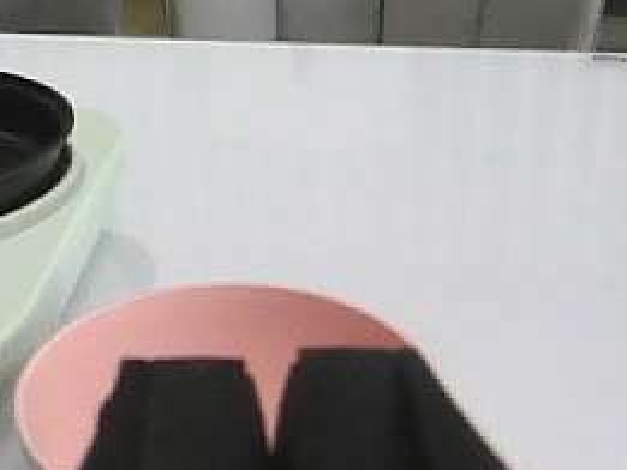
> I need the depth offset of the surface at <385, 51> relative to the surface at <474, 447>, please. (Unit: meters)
0.799
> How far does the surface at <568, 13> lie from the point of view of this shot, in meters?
1.221
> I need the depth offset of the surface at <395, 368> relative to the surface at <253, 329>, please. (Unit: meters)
-0.318
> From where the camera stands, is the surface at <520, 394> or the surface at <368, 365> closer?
surface at <368, 365>
